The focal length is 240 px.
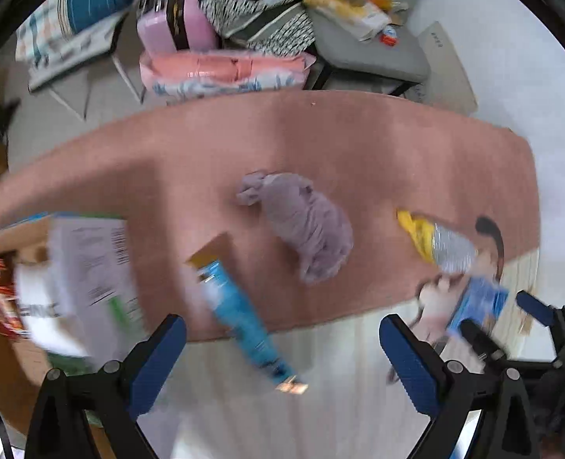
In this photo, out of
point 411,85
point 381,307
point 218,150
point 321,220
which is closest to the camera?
point 321,220

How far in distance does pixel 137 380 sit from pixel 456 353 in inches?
16.02

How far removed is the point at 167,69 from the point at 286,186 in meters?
0.647

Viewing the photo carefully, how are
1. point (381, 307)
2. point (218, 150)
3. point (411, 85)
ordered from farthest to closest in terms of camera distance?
point (411, 85) → point (381, 307) → point (218, 150)

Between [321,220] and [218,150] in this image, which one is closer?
[321,220]

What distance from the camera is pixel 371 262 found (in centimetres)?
23.3

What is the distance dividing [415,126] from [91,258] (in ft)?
1.125

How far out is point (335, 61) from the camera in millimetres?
532

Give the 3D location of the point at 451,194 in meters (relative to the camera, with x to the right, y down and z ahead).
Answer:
(0.214, -0.048, 0.248)

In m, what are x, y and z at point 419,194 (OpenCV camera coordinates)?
(0.156, -0.042, 0.240)

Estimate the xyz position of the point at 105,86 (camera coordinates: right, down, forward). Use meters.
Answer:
(-0.858, -0.720, 0.774)

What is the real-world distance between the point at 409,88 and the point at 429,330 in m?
0.779

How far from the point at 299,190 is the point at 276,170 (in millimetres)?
47

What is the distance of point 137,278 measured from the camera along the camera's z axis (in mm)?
195

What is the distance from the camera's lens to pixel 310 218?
0.176m

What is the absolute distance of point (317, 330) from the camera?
226mm

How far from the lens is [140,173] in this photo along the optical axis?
0.193m

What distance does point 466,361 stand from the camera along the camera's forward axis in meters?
0.271

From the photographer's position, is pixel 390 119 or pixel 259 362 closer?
pixel 259 362

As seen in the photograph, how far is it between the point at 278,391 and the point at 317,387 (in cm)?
4.5

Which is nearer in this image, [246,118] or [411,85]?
[246,118]

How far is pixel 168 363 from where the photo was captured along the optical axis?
8.2cm

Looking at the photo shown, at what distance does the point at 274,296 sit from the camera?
0.218 metres
